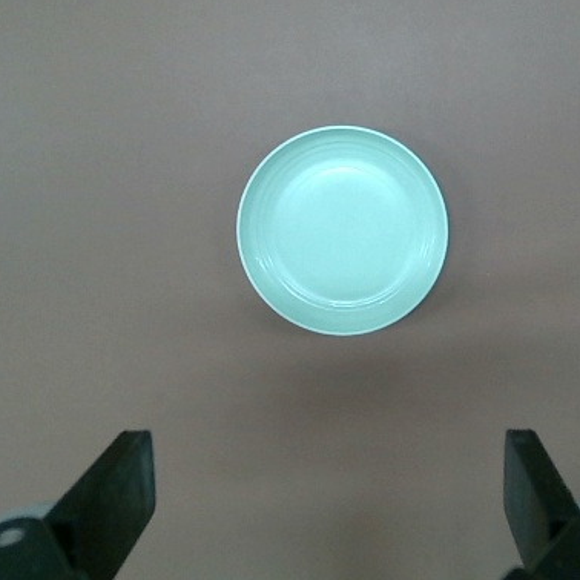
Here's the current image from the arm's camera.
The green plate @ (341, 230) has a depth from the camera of 576 mm.
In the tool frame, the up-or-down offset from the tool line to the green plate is 14 mm up.
